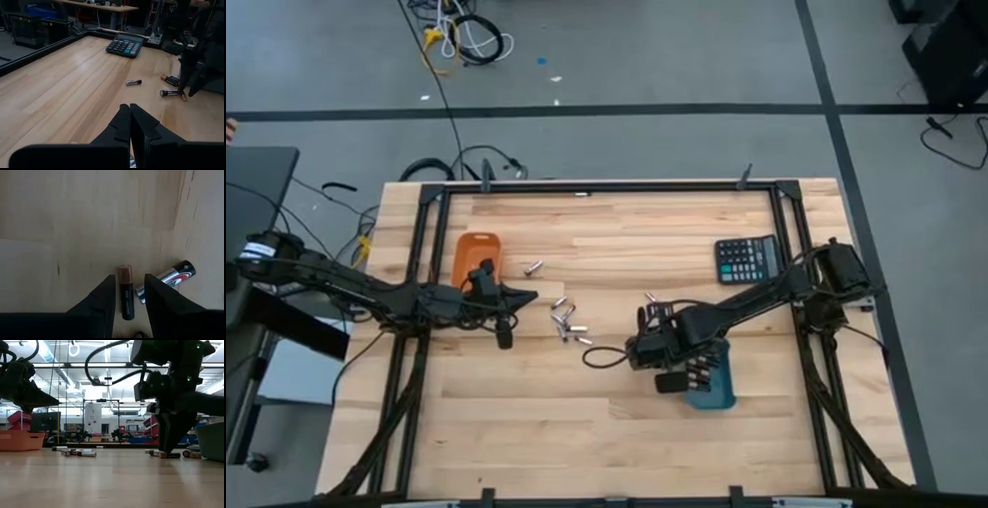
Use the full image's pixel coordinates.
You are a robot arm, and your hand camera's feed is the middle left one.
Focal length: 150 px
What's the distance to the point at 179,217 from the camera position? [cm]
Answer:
12.3
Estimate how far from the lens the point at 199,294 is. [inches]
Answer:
5.4
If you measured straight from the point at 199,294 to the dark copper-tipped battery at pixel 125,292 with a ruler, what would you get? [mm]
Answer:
70
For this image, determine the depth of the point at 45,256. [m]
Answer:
0.112
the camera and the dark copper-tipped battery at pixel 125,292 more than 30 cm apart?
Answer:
No.
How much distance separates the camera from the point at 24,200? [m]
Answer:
0.105
